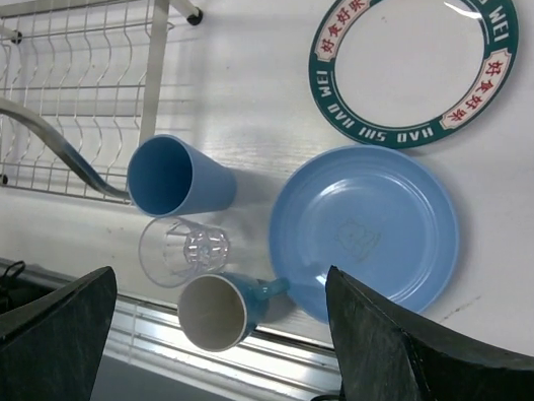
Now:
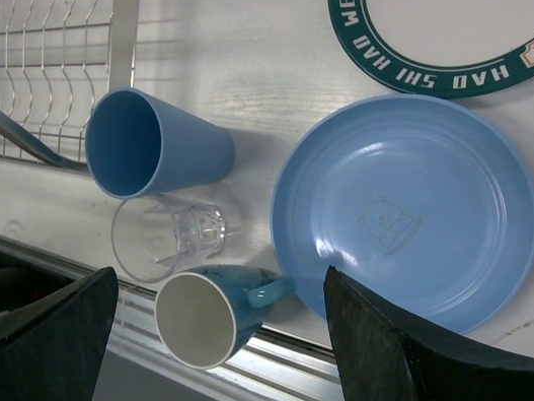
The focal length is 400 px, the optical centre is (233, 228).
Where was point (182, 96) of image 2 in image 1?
[193, 143]
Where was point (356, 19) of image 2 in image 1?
[329, 92]
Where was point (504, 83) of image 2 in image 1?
[430, 139]
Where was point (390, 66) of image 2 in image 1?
[354, 125]
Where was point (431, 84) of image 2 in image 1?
[382, 139]
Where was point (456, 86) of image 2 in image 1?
[399, 140]
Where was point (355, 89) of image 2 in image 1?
[329, 141]
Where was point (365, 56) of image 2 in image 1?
[336, 118]
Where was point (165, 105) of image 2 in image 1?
[193, 148]
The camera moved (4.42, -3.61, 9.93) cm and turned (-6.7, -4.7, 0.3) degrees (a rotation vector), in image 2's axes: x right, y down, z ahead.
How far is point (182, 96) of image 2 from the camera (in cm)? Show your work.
Match in image 1: (193, 143)
Lens distortion: small
Without the rotation = (193, 143) rotated by (6.7, 4.7, -0.3) degrees = (225, 93)
Shift in x = 225 - 182 = 43 px
Pixels from centre = 225 - 233 = -8 px
Depth = (focal length * move right - pixels from centre * move ahead) / shift = (400 * 4.42 - (-8) * 9.93) / 43 = (1768 - (-79.44)) / 43 = 1847.44 / 43 = 43.0 cm
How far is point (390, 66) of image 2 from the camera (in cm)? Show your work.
Match in image 1: (354, 125)
Lens distortion: small
Without the rotation = (354, 125) rotated by (6.7, 4.7, -0.3) degrees = (396, 69)
Shift in x = 396 - 390 = 6 px, too small to triangulate
Depth: about 31.3 cm
